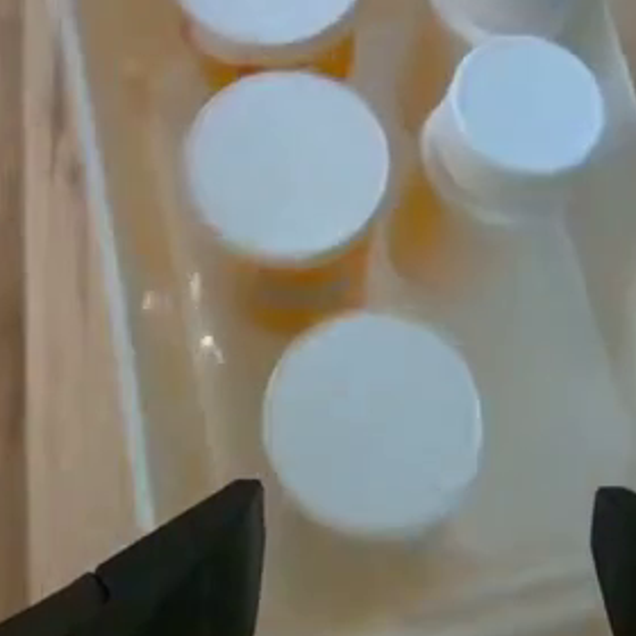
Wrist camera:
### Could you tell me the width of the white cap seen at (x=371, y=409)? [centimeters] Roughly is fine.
5 centimeters

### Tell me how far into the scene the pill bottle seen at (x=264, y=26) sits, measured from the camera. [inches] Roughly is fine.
7 inches

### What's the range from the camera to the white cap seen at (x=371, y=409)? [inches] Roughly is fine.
6 inches

